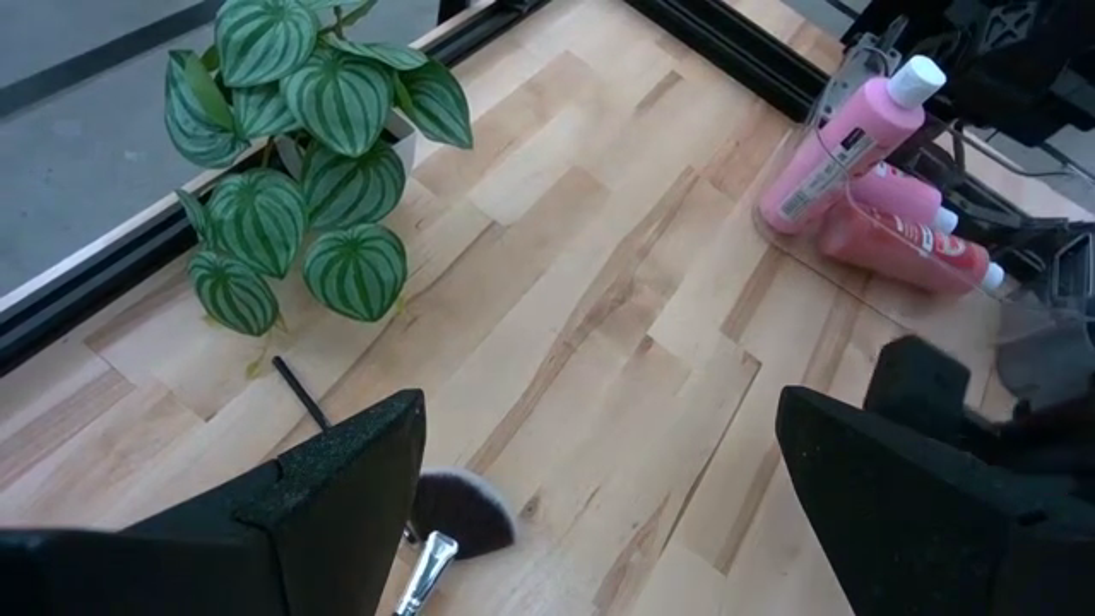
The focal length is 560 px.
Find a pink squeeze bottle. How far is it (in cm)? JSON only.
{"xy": [876, 120], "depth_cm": 38.1}
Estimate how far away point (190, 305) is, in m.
0.342
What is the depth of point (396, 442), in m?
0.092
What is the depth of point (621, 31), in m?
0.565
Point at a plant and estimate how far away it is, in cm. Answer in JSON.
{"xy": [286, 82], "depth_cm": 28.3}
